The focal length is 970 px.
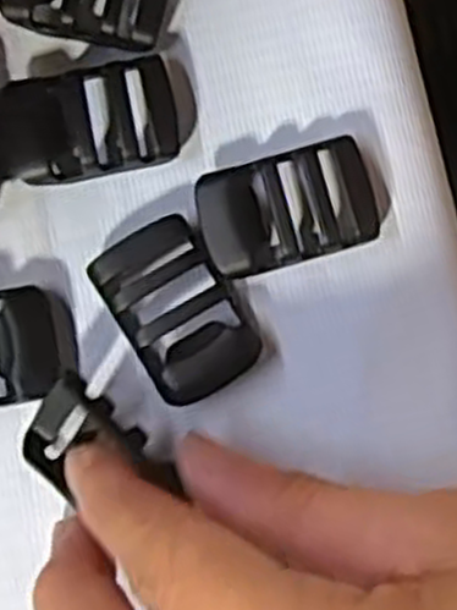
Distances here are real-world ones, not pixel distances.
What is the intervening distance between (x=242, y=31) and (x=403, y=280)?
0.229 feet

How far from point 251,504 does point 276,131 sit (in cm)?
8.5

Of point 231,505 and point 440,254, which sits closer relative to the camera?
point 231,505

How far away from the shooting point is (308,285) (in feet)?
0.723

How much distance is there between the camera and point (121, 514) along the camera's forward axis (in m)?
0.186

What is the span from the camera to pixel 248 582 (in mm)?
164

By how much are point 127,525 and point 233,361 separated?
44mm

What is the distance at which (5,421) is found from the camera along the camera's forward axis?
0.218m

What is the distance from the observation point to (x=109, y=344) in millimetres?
219

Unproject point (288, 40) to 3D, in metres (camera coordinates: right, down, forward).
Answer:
(0.014, -0.062, 0.225)

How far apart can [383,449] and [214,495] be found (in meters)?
0.042

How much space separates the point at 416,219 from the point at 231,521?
80 mm

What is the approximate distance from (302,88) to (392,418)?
0.256 feet

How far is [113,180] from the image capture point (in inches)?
8.76

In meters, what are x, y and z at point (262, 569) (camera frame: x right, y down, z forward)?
(0.006, 0.044, 0.166)

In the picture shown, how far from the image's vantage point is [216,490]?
194mm

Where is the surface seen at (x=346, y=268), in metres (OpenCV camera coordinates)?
(0.027, -0.008, 0.220)

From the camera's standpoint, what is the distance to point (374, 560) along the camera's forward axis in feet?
0.585

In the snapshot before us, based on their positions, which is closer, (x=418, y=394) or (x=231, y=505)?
(x=231, y=505)

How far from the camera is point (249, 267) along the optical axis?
21.4 cm

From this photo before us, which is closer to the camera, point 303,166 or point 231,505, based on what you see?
point 231,505
